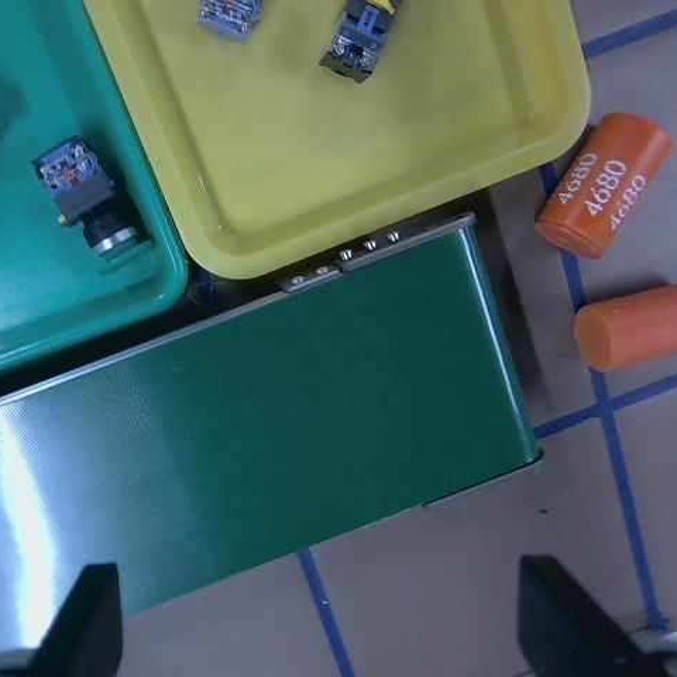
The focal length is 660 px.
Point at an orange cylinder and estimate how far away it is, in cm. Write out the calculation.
Pixel: (617, 165)
Edges: (573, 164), (635, 203)
Size in the image = √((635 − 573)² + (203 − 164)²) = 73 px
True size ≈ 4.4 cm
Distance = focal length × true size ÷ size in the image = 660 × 4.4 ÷ 73 = 39.8 cm
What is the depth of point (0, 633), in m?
0.387
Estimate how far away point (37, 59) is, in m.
0.394
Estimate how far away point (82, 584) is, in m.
0.134
